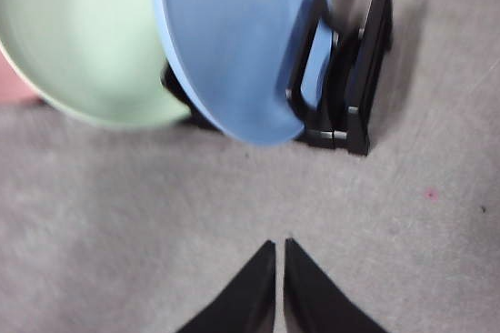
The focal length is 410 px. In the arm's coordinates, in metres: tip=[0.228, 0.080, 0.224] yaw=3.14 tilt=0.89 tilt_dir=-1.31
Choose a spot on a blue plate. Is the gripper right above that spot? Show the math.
Blue plate: pixel (235, 29)
Going straight down, the gripper lands at: (362, 321)
Gap right in the image ≈ -0.060 m
Gap up in the image ≈ 0.186 m
Image right, in the arm's axes = (cos(yaw), sin(yaw)) = (cos(3.14), sin(3.14)) = (-1.000, 0.002)
Image up, in the arm's axes = (-sin(yaw), cos(yaw)) = (-0.002, -1.000)
Move = gap right × image right + gap up × image up = -0.060 × (-1.000, 0.002) + 0.186 × (-0.002, -1.000) = (0.060, -0.186) m
Target = tip + move = (0.228, 0.080) + (0.060, -0.186) = (0.288, -0.106) m
Distance to move = √(0.060² + (-0.186)²) = 0.195 m
Lined up (within 0.02 m)? 0.195 ≥ 0.02, so no
